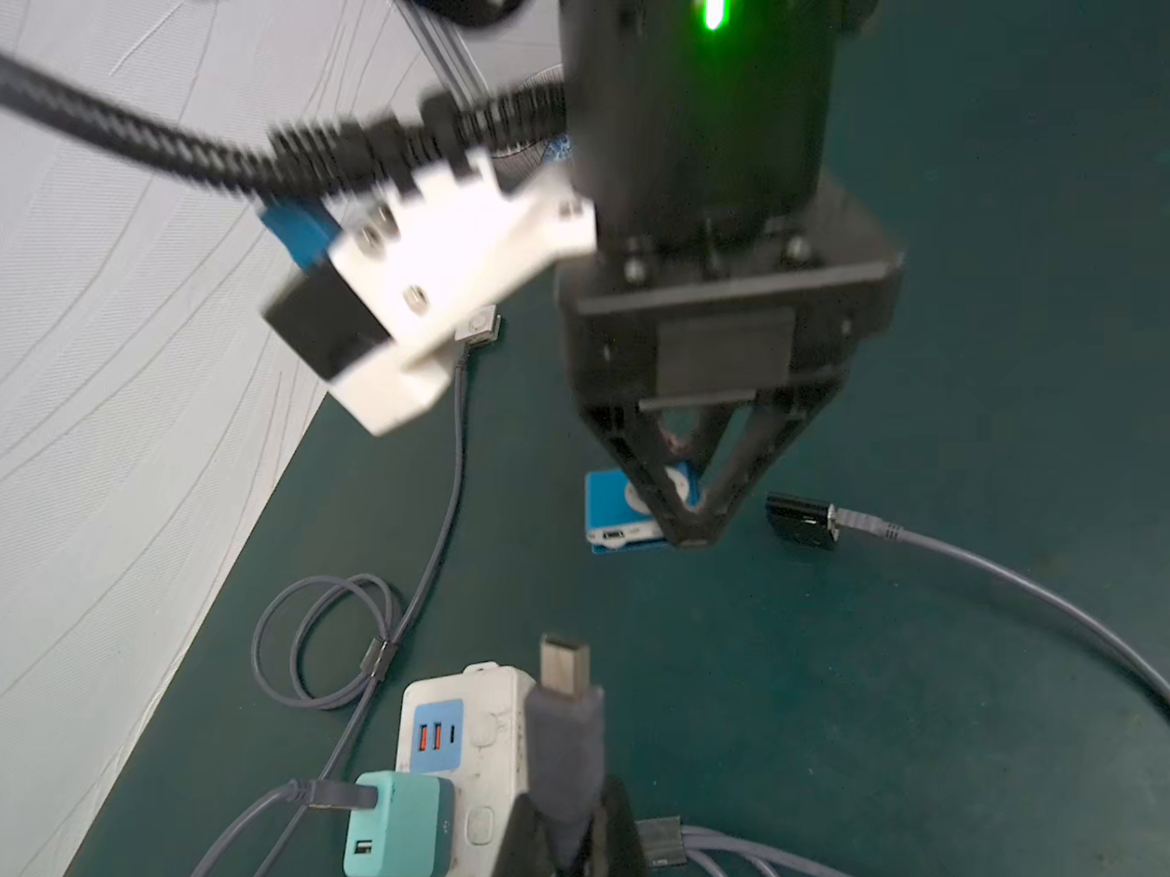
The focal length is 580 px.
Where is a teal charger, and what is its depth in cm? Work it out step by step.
Pixel: (398, 843)
Endpoints: (348, 823), (451, 829)
Span in pixels = √((451 - 348)² + (829 - 823)²) = 103 px
True span ≈ 4.8 cm
Distance = focal length × true span / span in pixels = 580 × 4.8 / 103 = 27.0 cm
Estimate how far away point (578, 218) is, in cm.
12.9
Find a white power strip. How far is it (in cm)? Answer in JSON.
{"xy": [461, 714], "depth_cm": 31.5}
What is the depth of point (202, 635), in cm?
52.0
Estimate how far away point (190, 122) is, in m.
0.50
